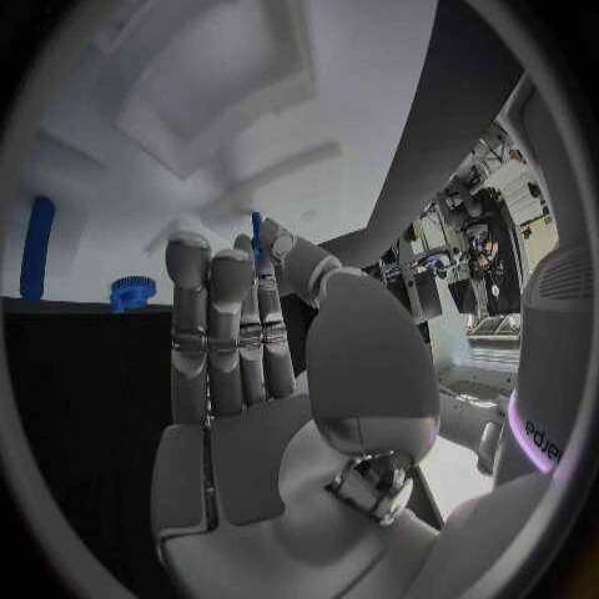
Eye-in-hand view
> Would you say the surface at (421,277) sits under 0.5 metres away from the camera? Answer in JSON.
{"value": false}
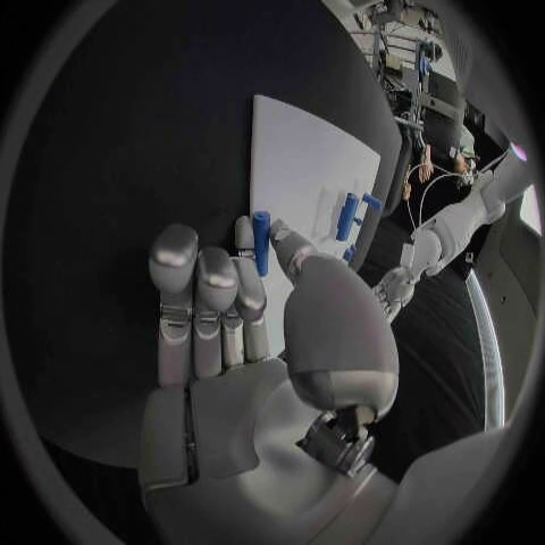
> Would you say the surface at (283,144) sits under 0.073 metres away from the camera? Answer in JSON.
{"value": false}
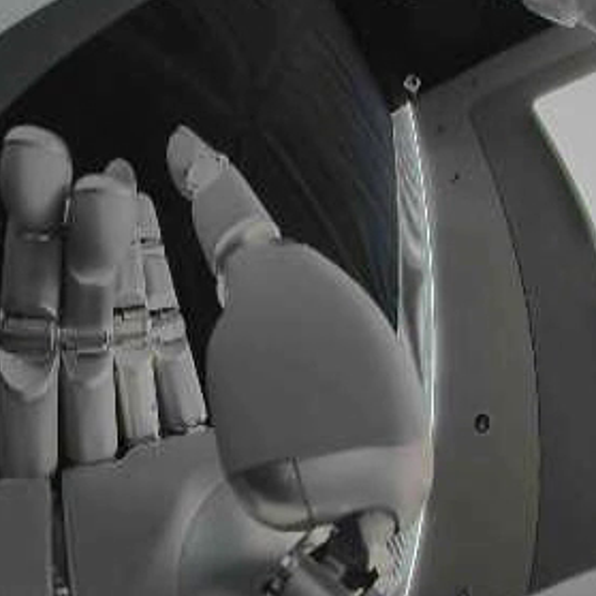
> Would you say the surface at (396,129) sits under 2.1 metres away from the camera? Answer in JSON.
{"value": false}
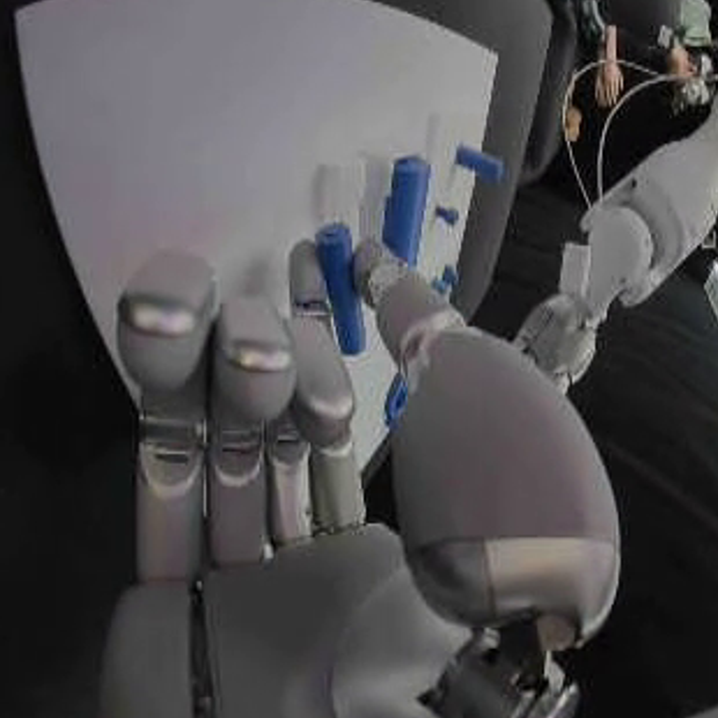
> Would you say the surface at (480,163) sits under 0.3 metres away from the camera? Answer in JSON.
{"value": true}
